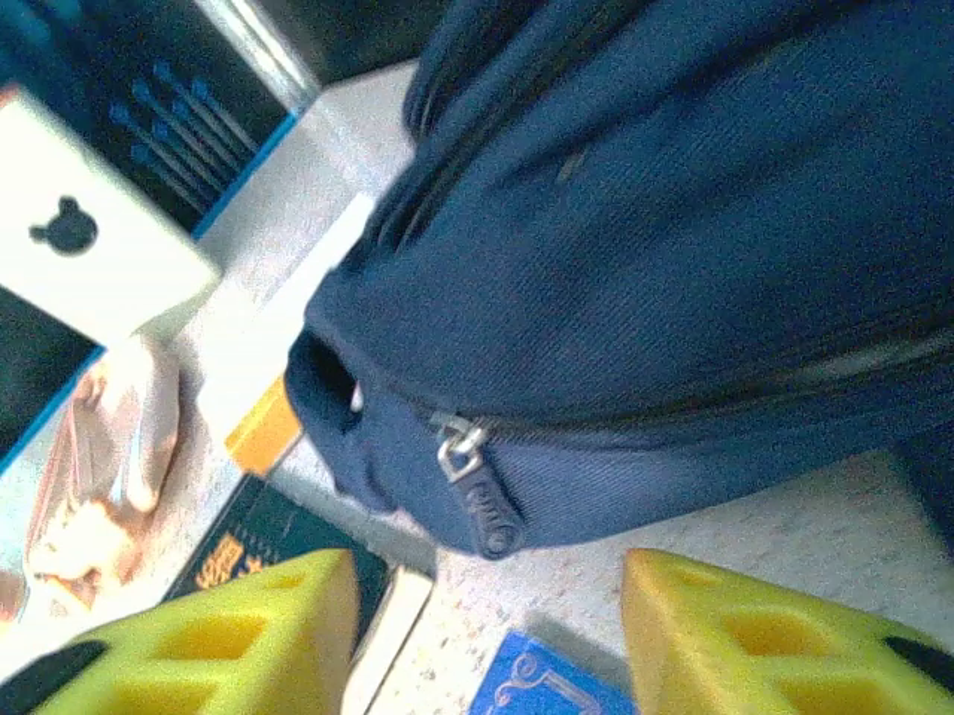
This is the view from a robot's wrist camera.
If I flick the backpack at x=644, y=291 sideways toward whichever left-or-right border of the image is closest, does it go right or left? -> right
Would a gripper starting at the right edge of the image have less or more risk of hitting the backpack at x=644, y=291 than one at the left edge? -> more
